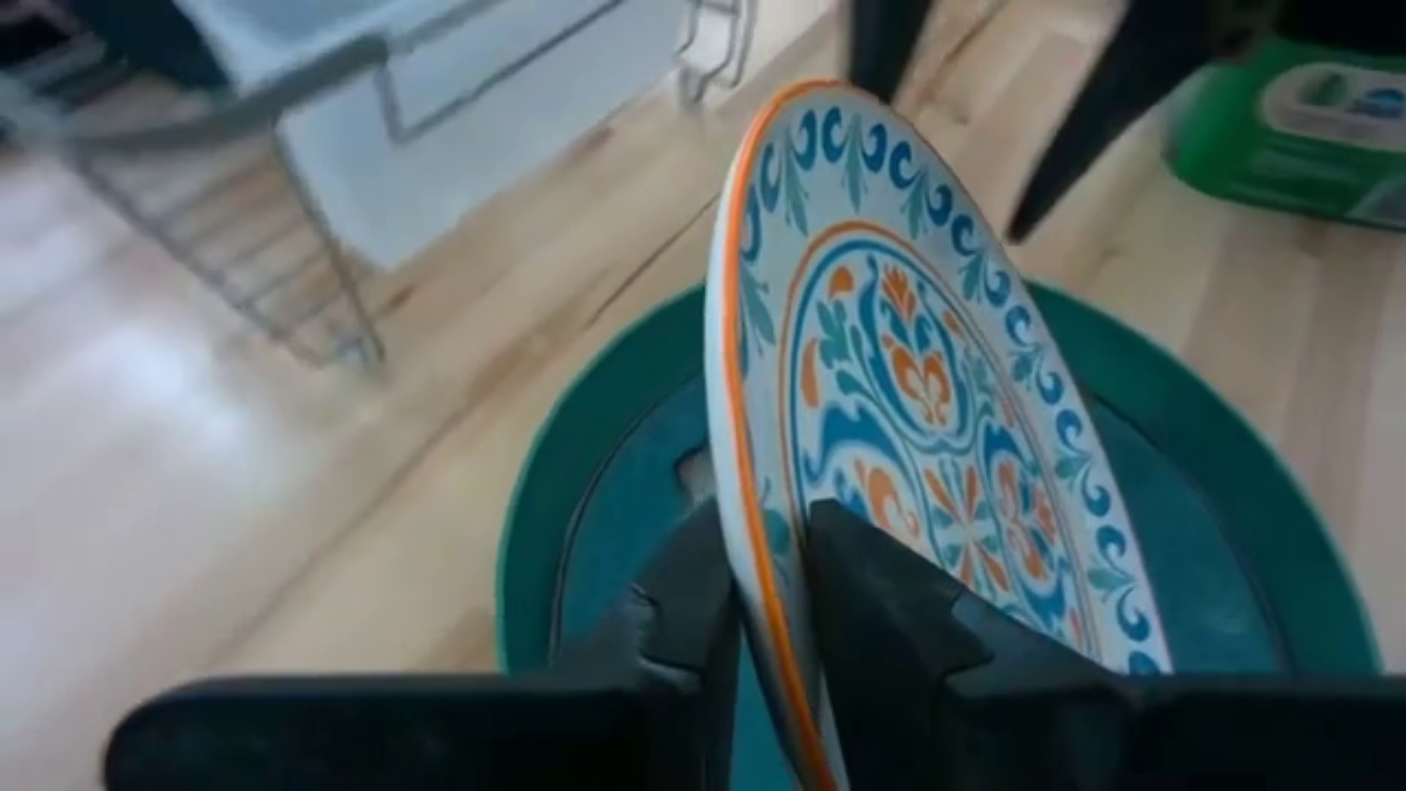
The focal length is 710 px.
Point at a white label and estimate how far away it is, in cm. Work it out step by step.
Position in the image: (1330, 102)
Opposite edges: (1330, 142), (1342, 66)
Apparent span = √((1342 - 1330)² + (142 - 66)²) = 77 px
Actual span ≈ 3.3 cm
Depth = focal length · actual span / apparent span = 710 · 3.3 / 77 = 30.4 cm
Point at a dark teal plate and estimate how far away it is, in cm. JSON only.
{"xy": [1257, 596], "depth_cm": 21.2}
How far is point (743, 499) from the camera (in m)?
0.085
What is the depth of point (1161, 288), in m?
0.323
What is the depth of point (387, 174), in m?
0.253
